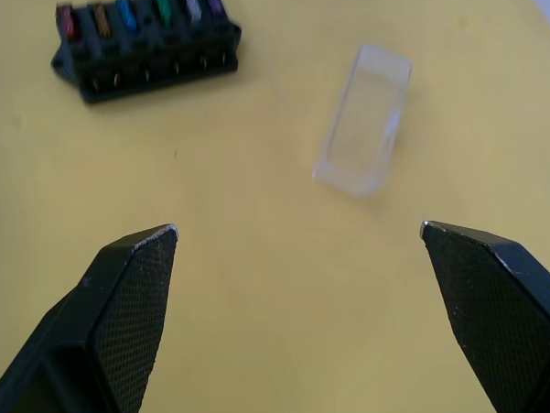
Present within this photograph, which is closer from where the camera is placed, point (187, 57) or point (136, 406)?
point (136, 406)

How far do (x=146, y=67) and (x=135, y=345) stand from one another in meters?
0.172

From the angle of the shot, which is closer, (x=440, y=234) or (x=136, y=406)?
(x=136, y=406)

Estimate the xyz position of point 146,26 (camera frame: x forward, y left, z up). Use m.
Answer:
(0.194, 0.070, 0.098)

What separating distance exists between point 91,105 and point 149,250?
165mm

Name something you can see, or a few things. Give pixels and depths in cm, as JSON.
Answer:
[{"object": "small fuses", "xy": [134, 13], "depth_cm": 19.4}]

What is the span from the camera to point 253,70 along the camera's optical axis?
9.17 inches

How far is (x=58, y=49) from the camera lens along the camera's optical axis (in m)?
0.214

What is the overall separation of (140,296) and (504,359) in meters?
0.072

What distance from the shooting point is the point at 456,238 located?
8.7cm

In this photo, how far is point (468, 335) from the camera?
0.082 m

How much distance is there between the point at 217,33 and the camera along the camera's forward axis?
20.1 cm

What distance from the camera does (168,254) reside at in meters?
0.098

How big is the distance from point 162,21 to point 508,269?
0.659 ft

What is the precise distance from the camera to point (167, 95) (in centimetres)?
21.8

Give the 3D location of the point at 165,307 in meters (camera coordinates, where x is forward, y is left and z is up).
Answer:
(0.093, 0.028, -0.026)

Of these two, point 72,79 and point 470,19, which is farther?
point 470,19

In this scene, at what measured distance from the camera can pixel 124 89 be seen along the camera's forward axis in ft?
0.669
